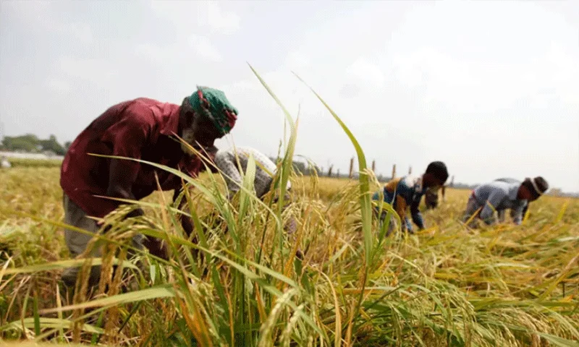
Operator: What depth would a depth sensor at the camera report for the gray trouser located at column 82, row 241? A rough figure will do. Spell it out.
Robot: Six feet
Operator: I'd like the distance from the camera to the worker bending in field located at column 132, row 176. A rough figure will do. Spell it out.
Robot: Five feet
Operator: Under 3 feet from the camera, the striped shirt located at column 235, row 175? Reply YES or NO.
Robot: NO
Operator: What depth would a depth sensor at the camera report for the green head wrap? A rough figure will do. Spell it out.
Robot: Five feet
Operator: What depth does the camera see the surface at column 166, row 121 at? A rough figure will do. Spell it out.
Robot: Six feet
